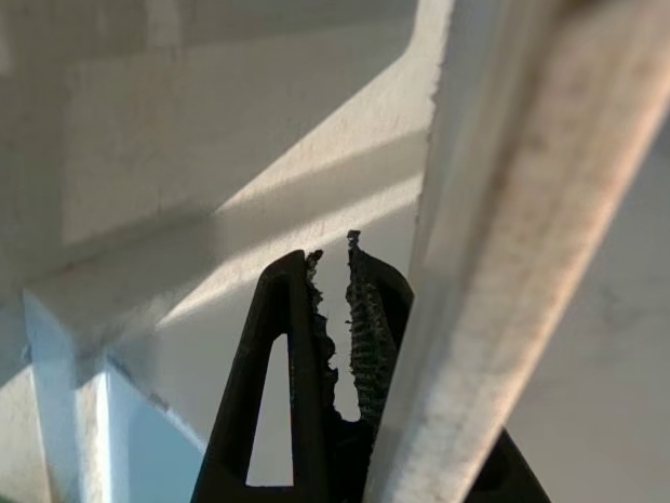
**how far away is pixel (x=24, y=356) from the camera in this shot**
12.2 in.

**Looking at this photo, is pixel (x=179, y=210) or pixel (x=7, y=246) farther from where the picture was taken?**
I think pixel (x=179, y=210).

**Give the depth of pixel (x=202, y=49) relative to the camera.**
Around 12.1 in.

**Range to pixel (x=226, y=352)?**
Maybe 12.0 in.

